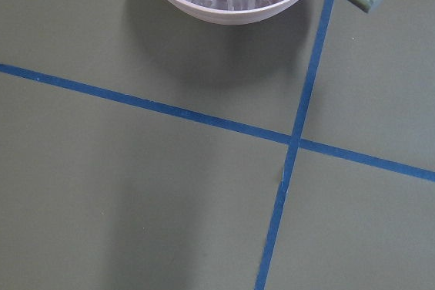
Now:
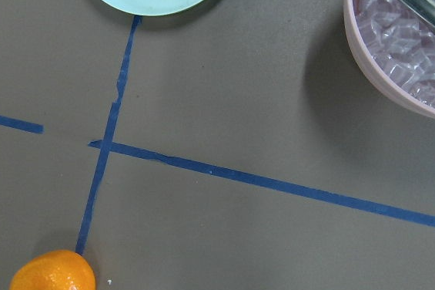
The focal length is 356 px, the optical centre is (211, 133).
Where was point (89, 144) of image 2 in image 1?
out of view
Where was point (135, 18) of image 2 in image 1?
out of view
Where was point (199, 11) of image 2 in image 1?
out of view
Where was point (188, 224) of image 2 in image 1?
[13, 124]
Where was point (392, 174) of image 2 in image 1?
[194, 83]
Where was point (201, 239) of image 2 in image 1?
[24, 137]
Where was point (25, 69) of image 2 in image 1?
out of view
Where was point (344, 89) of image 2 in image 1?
[159, 9]
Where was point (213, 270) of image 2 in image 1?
[33, 165]
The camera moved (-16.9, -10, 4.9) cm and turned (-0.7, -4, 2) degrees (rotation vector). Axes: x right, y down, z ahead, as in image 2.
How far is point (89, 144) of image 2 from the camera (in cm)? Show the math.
Same point in image 1: out of view, so can't triangulate
Estimated depth ≈ 37.6 cm
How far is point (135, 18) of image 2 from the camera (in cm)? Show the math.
Same point in image 1: out of view, so can't triangulate
Estimated depth ≈ 38.3 cm
